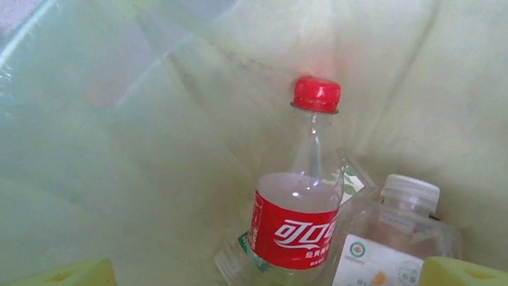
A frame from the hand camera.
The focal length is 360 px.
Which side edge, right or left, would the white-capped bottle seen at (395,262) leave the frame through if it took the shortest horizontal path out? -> Right
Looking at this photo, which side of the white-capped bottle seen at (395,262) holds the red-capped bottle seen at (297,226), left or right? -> Left
